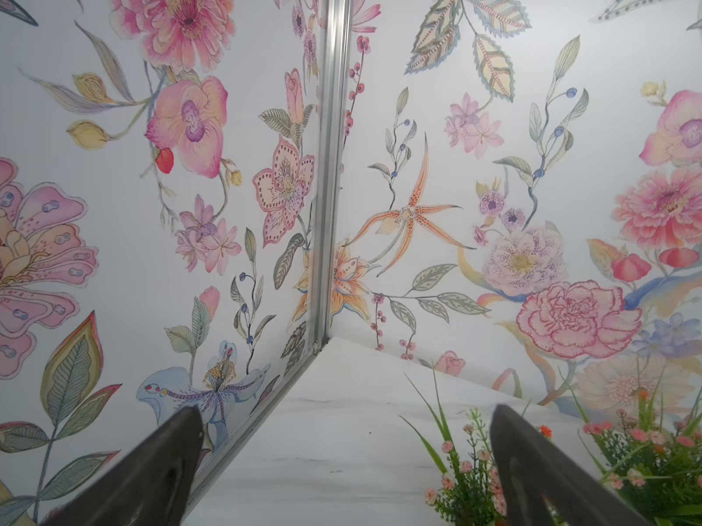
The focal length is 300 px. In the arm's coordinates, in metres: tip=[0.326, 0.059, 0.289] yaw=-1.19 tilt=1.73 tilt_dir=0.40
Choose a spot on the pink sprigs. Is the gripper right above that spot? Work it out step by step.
Pink sprigs: pixel (467, 474)
Where the gripper would land: below the image
Offset right in the image ≈ 0.123 m
Offset up in the image ≈ 0.111 m
Image right, in the arm's axes = (cos(yaw), sin(yaw)) = (cos(-1.19), sin(-1.19)) = (0.372, -0.928)
Image up, in the arm's axes = (-sin(yaw), cos(yaw)) = (0.928, 0.372)
Move = offset right × image right + offset up × image up = 0.123 × (0.372, -0.928) + 0.111 × (0.928, 0.372) = (0.149, -0.073) m
New position = tip + move = (0.326, 0.059) + (0.149, -0.073) = (0.475, -0.014) m
Distance to move = √(0.149² + (-0.073)²) = 0.166 m
Lined up (within 0.02 m)? 0.166 ≥ 0.02, so no
